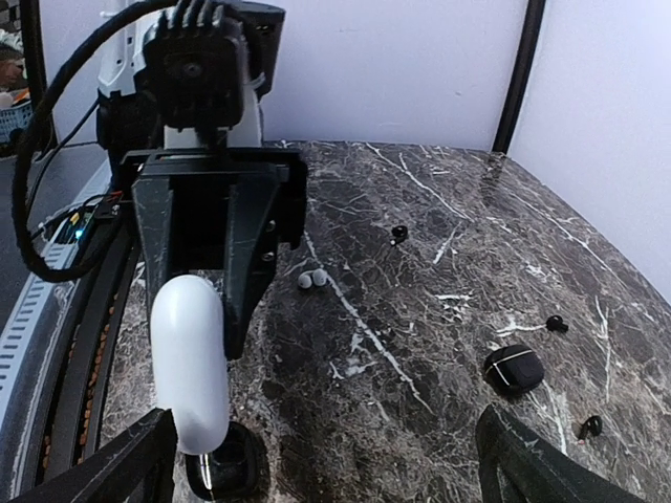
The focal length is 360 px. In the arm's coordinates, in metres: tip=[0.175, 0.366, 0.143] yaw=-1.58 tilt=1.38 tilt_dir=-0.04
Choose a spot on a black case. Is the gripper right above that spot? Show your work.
Black case: pixel (514, 369)
Going straight down, the gripper lands: below the picture
Offset right in the picture ≈ 0.165 m
Offset up in the picture ≈ 0.101 m
Picture right, in the arm's axes = (cos(yaw), sin(yaw)) = (cos(-1.58), sin(-1.58)) = (-0.009, -1.000)
Picture up, in the arm's axes = (-sin(yaw), cos(yaw)) = (1.000, -0.009)
Move = offset right · picture right + offset up · picture up = 0.165 · (-0.009, -1.000) + 0.101 · (1.000, -0.009) = (0.100, -0.166) m
Goal = tip + move = (0.175, 0.366) + (0.100, -0.166) = (0.275, 0.200) m
Distance to move = √(0.100² + (-0.166)²) = 0.194 m
Lined up (within 0.02 m)? 0.194 ≥ 0.02, so no
